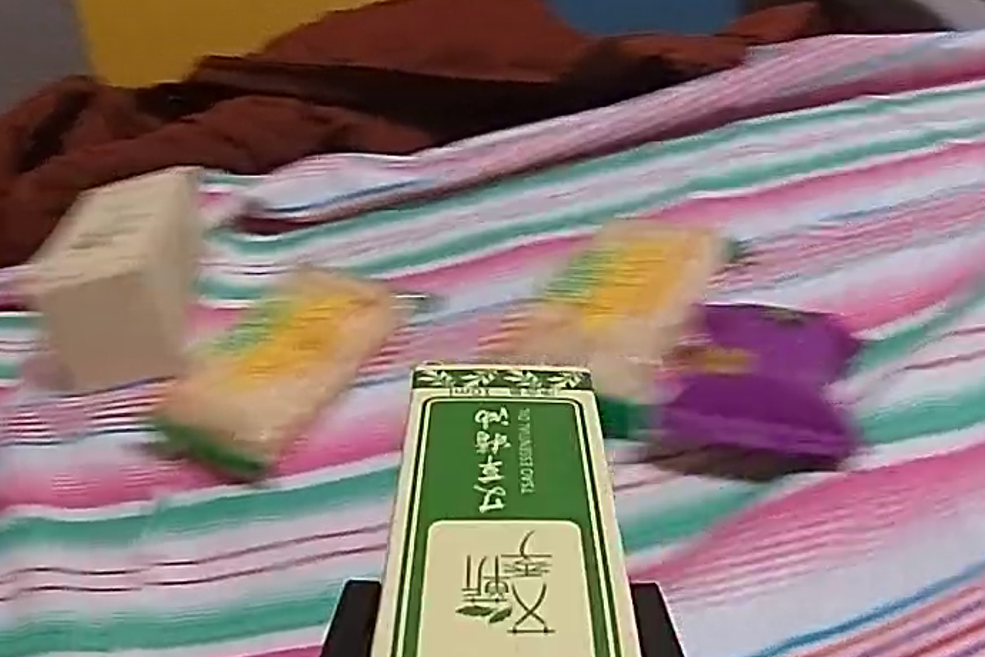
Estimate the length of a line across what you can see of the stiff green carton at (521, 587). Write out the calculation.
True size ~ 3.0 cm
Edges: (382, 588), (628, 587)
Size in pixels = sqrt((628 - 382)**2 + (588 - 587)**2) = 246 px
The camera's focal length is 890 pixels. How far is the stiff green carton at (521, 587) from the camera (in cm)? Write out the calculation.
Distance from the camera = focal length * true size / size in pixels = 890 * 3.0 / 246 = 10.9 cm
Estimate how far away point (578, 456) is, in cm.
12.8
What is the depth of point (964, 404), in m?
0.230
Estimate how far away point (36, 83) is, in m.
0.879
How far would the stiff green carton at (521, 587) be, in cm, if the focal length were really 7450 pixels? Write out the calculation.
Distance from the camera = focal length * true size / size in pixels = 7450 * 3.0 / 246 = 90.9 cm
